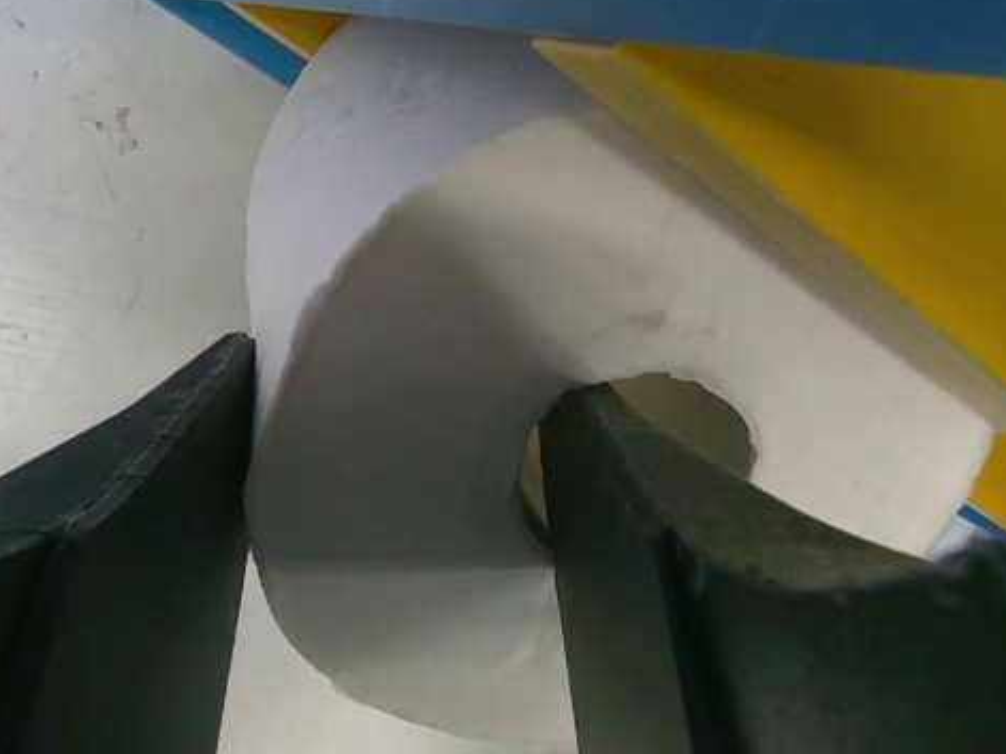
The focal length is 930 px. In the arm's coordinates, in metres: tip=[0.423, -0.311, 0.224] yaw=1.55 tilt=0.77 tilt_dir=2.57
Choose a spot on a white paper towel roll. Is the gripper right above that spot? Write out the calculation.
White paper towel roll: at (496, 261)
Going straight down, the gripper lands at: (400, 358)
Error right in the picture ≈ -0.004 m
Error up in the picture ≈ 0.025 m
Picture right, in the arm's axes = (cos(yaw), sin(yaw)) = (cos(1.55), sin(1.55)) = (0.021, 1.000)
Picture up, in the arm's axes = (-sin(yaw), cos(yaw)) = (-1.000, 0.021)
Move = error right · picture right + error up · picture up = -0.004 · (0.021, 1.000) + 0.025 · (-1.000, 0.021) = (-0.025, -0.003) m
New position = tip + move = (0.423, -0.311) + (-0.025, -0.003) = (0.398, -0.314) m
Length of the move = √((-0.025)² + (-0.003)²) = 0.025 m
Lined up (within 0.02 m)? 0.025 ≥ 0.02, so no
